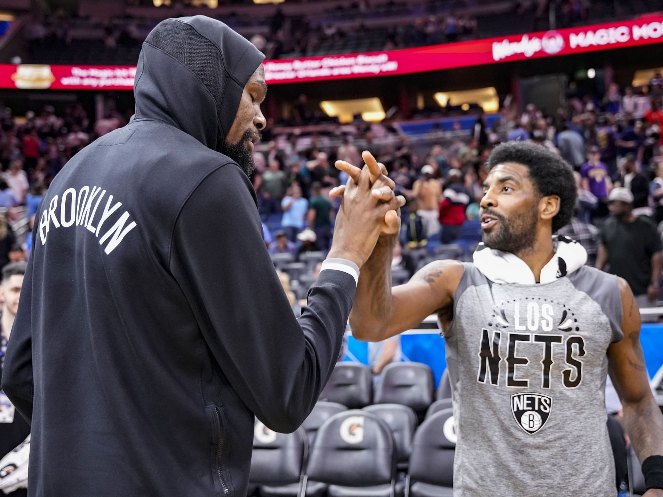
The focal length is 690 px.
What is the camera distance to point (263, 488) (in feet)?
14.9

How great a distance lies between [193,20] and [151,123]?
0.24 m

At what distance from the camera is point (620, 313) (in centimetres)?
247

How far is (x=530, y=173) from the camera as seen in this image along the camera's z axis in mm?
2706

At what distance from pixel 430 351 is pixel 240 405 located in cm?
470

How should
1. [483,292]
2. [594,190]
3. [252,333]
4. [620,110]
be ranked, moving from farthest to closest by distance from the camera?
[620,110] > [594,190] > [483,292] > [252,333]

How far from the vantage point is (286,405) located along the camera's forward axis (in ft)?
4.19

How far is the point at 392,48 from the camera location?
881 inches

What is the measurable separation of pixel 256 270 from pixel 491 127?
1673cm

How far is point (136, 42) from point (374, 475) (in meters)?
23.1

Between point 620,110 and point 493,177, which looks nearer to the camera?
point 493,177

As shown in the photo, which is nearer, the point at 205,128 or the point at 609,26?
the point at 205,128

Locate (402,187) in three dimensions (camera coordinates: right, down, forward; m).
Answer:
(1.20, -1.03, 11.74)

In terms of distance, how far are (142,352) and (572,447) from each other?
159cm

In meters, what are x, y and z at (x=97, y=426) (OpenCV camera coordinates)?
(-0.43, 0.33, 1.27)

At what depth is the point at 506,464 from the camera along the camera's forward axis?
225 centimetres

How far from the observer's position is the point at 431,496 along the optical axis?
13.4 feet

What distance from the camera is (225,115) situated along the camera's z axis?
1463 millimetres

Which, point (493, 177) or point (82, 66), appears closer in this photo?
point (493, 177)

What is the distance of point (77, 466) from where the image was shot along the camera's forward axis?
1.26 meters

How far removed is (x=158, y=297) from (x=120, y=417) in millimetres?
229

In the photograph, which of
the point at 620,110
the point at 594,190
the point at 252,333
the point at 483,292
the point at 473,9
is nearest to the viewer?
the point at 252,333

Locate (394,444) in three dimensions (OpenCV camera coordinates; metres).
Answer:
(0.39, 1.21, 4.24)
